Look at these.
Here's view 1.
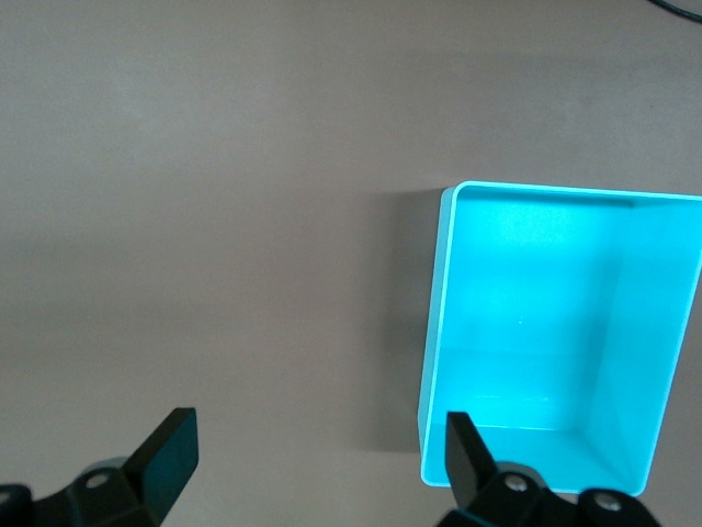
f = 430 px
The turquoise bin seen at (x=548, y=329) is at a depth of 518 millimetres.
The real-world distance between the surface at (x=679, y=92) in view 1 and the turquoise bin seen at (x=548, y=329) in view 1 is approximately 296 millimetres.
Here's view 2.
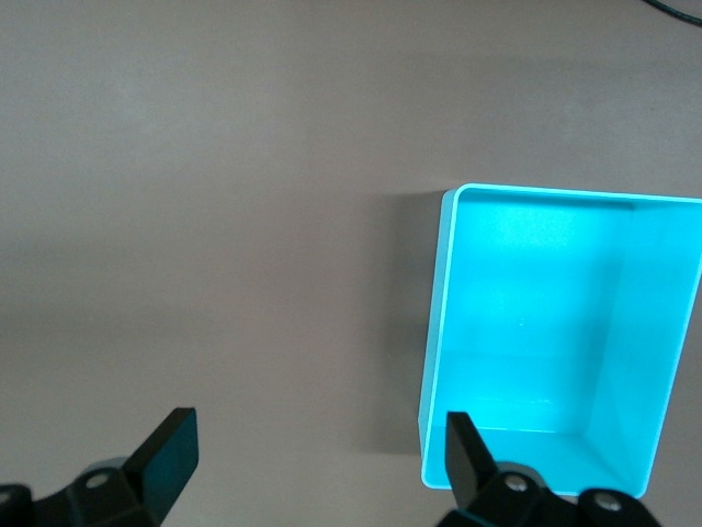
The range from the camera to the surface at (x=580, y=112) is 462 millimetres.
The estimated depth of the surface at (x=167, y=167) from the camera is 478 millimetres.
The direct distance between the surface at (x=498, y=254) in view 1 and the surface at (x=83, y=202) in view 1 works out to 486 millimetres.
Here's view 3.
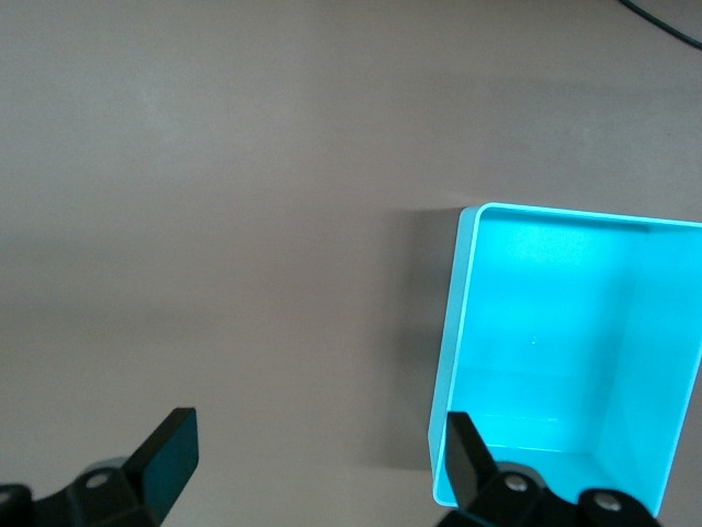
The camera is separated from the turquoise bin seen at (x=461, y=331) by 419 millimetres.
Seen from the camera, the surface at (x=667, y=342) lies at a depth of 455 millimetres.
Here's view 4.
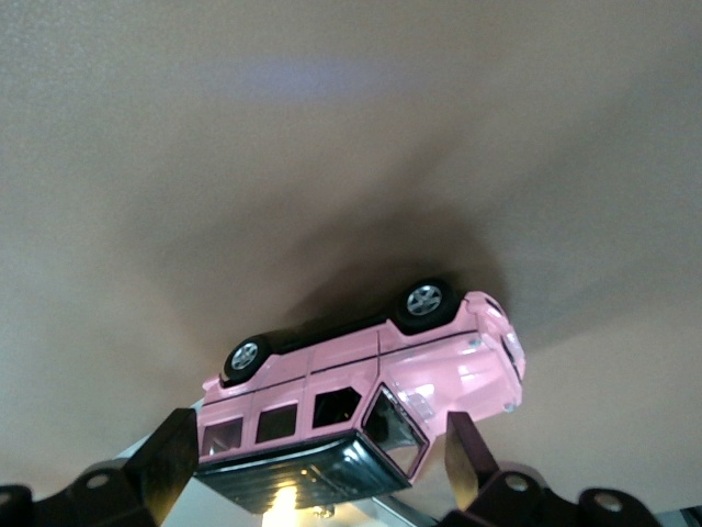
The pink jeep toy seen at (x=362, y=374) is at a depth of 146 millimetres.
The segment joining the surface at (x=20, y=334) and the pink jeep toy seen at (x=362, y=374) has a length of 166 millimetres.
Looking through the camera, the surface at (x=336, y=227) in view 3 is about 492 millimetres away.
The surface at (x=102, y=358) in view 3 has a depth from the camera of 527 millimetres.
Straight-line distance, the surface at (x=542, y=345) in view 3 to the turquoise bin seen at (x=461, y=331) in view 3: 164 millimetres.
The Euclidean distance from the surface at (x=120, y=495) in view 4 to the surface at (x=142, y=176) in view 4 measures 91 millimetres.
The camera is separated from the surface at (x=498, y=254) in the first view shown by 497 millimetres.
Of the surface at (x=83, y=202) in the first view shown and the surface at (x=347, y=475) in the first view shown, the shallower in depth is the surface at (x=83, y=202) in the first view shown.
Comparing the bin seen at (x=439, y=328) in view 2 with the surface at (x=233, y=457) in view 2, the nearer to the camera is the bin seen at (x=439, y=328) in view 2.
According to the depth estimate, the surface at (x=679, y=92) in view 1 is 456 millimetres from the camera.
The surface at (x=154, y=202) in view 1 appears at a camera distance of 487 millimetres.
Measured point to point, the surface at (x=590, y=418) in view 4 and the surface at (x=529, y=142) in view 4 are 163 millimetres apart.
